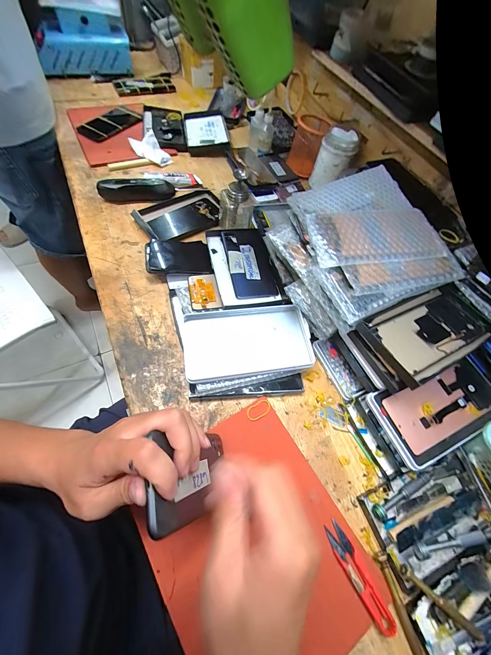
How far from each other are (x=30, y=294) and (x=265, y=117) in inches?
28.81

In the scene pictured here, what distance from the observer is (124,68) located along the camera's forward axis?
29.60 inches

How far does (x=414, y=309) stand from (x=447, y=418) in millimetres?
149

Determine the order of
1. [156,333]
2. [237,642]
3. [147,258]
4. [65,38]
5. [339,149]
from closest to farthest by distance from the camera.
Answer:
1. [237,642]
2. [156,333]
3. [147,258]
4. [339,149]
5. [65,38]

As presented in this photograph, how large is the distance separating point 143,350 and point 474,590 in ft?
1.600

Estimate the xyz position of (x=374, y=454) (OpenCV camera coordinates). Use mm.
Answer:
(174, 172, 356)

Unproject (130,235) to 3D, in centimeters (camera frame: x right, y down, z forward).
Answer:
(-21.8, -17.5, 49.9)

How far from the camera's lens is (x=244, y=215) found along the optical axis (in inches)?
18.83

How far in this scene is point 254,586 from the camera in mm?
152

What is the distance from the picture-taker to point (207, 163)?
648 mm

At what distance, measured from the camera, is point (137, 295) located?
438 millimetres

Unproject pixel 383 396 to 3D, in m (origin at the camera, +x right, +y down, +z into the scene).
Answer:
(0.185, 0.092, 0.354)

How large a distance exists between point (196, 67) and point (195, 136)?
218 millimetres

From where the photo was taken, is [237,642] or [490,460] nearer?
[237,642]

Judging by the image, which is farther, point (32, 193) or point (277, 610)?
point (32, 193)

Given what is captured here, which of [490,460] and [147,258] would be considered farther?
[147,258]

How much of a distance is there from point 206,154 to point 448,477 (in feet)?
2.520

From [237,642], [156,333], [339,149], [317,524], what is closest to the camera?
[237,642]

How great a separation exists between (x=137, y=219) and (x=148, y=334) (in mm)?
241

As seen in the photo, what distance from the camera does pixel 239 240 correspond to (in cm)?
49.2

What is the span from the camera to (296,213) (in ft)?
1.190

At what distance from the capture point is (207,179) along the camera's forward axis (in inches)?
26.43

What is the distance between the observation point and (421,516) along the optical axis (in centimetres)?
31.7
